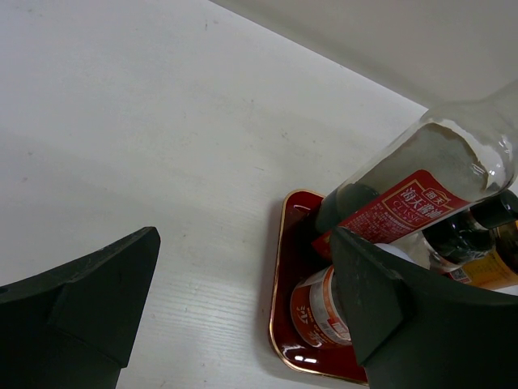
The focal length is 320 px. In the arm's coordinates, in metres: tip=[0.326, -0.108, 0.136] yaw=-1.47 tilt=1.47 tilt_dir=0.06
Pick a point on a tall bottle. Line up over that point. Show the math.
Tall bottle: at (454, 160)
Spot straight below the gripper: (181, 301)
Gap right in the image ≈ 0.108 m
Gap up in the image ≈ 0.047 m
Image right, in the arm's axes = (cos(yaw), sin(yaw)) = (cos(-1.47), sin(-1.47)) = (0.101, -0.995)
Image up, in the arm's axes = (-sin(yaw), cos(yaw)) = (0.995, 0.101)
Move = gap right × image right + gap up × image up = 0.108 × (0.101, -0.995) + 0.047 × (0.995, 0.101) = (0.058, -0.103) m
Goal = tip + move = (0.326, -0.108) + (0.058, -0.103) = (0.384, -0.211) m
Distance to move = √(0.058² + (-0.103)²) = 0.118 m
Lined up before the move (within 0.02 m)? 0.118 ≥ 0.02, so no
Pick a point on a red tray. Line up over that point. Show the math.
Red tray: at (297, 261)
Spot straight below the gripper: (181, 301)
Gap right in the image ≈ 0.099 m
Gap up in the image ≈ 0.044 m
Image right, in the arm's axes = (cos(yaw), sin(yaw)) = (cos(-1.47), sin(-1.47)) = (0.101, -0.995)
Image up, in the arm's axes = (-sin(yaw), cos(yaw)) = (0.995, 0.101)
Move = gap right × image right + gap up × image up = 0.099 × (0.101, -0.995) + 0.044 × (0.995, 0.101) = (0.054, -0.094) m
Goal = tip + move = (0.326, -0.108) + (0.054, -0.094) = (0.380, -0.202) m
Distance to move = √(0.054² + (-0.094)²) = 0.108 m
Lined up before the move (within 0.02 m)? 0.108 ≥ 0.02, so no
